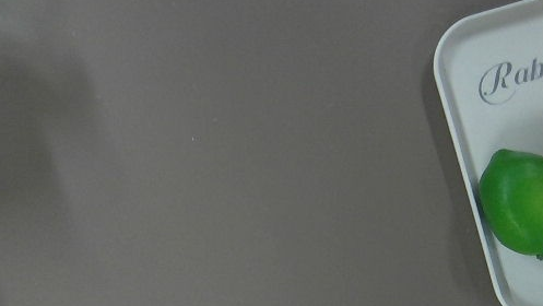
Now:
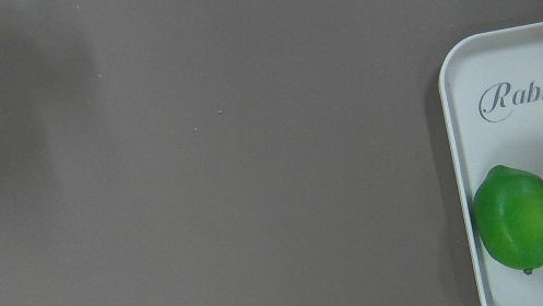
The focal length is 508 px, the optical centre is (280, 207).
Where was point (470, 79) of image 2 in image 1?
[467, 62]
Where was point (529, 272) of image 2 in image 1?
[542, 257]
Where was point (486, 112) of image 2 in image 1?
[487, 94]
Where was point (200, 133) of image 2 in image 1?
[198, 142]
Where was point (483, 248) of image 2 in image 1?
[493, 236]
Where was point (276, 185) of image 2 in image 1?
[277, 187]
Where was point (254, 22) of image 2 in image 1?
[242, 26]
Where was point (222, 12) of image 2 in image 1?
[210, 20]
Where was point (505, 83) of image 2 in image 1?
[505, 63]
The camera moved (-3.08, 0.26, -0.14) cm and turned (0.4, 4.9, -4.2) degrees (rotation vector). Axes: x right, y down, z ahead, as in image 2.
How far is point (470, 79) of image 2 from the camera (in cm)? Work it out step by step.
Same point in image 1: (467, 62)
Lens distortion: small
With the camera's turn undone = (467, 62) rotated by (-0.4, -4.9, 4.2) degrees = (428, 82)
Shift in x = 428 - 470 = -42 px
Pixels from centre = 428 - 280 = 148 px
Depth = (focal length · move right - pixels from centre · move ahead) / shift = (508 · (-3.08) - 148 · (-0.14)) / (-42) = (-1564.64 - (-20.72)) / (-42) = -1543.92 / (-42) = 36.8 cm
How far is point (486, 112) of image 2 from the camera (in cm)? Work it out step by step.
Same point in image 1: (487, 94)
Lens distortion: small
With the camera's turn undone = (487, 94) rotated by (-0.4, -4.9, 4.2) degrees = (445, 115)
Shift in x = 445 - 486 = -41 px
Pixels from centre = 445 - 280 = 165 px
Depth = (focal length · move right - pixels from centre · move ahead) / shift = (508 · (-3.08) - 165 · (-0.14)) / (-41) = (-1564.64 - (-23.1)) / (-41) = -1541.54 / (-41) = 37.6 cm
